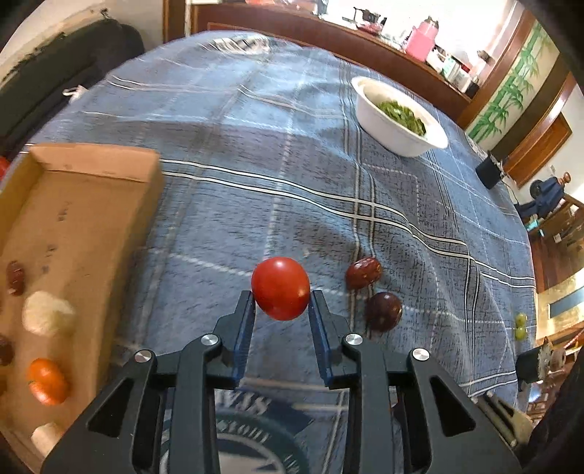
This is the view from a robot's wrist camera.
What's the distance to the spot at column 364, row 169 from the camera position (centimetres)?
Roughly 22.2 centimetres
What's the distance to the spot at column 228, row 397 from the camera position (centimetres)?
Roughly 11.1 centimetres
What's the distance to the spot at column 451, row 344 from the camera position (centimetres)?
Roughly 14.3 centimetres
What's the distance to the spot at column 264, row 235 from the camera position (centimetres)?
Roughly 16.7 centimetres
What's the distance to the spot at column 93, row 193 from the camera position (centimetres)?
Roughly 14.6 centimetres
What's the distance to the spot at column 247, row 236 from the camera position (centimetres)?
Roughly 16.4 centimetres
